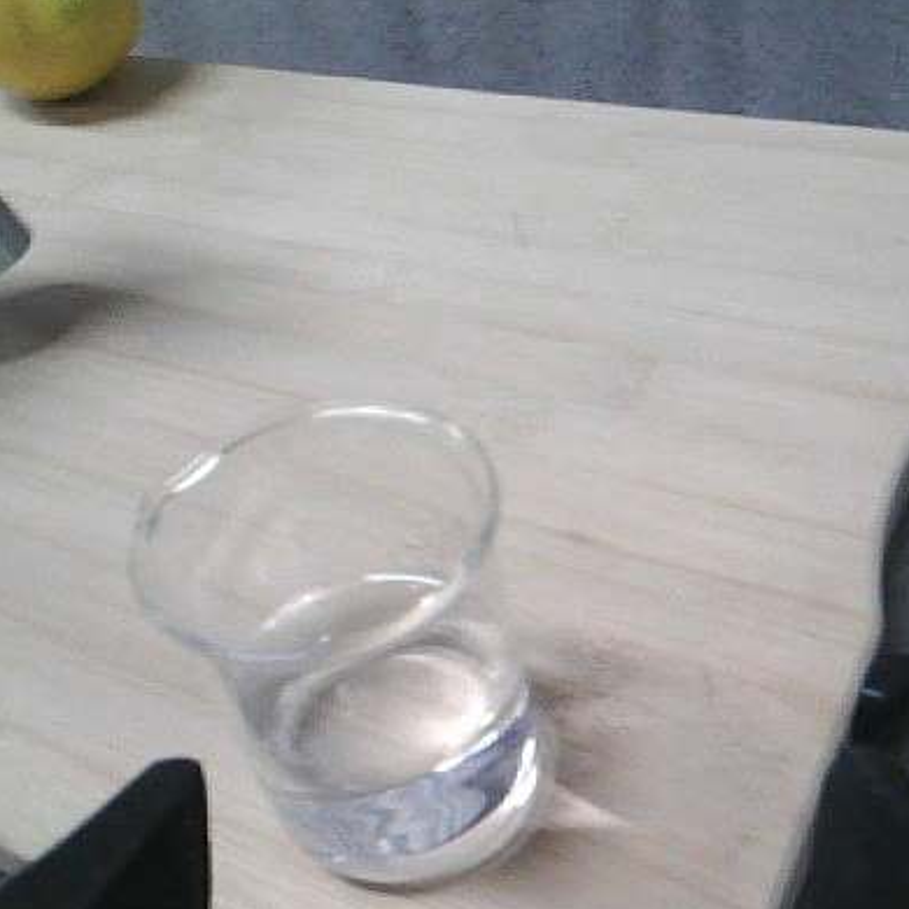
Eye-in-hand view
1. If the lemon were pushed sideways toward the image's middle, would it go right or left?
Right.
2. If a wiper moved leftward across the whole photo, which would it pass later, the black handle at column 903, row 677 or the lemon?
The lemon.
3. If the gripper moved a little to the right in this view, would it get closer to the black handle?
Yes.
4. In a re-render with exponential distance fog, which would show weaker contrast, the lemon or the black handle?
The lemon.
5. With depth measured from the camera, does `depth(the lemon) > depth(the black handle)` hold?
Yes.
